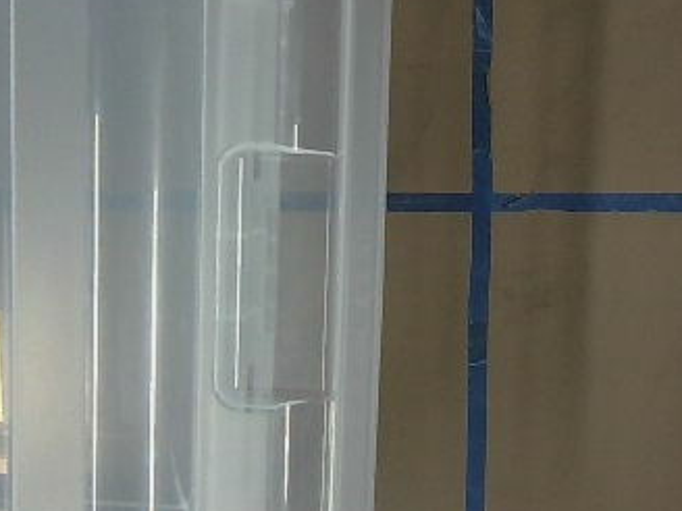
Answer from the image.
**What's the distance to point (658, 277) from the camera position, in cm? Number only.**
49.0

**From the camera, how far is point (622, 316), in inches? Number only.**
19.4

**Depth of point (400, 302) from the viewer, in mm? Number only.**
498

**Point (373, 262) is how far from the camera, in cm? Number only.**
32.1

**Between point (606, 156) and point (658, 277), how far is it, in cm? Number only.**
6.9

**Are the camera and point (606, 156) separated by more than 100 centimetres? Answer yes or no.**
No

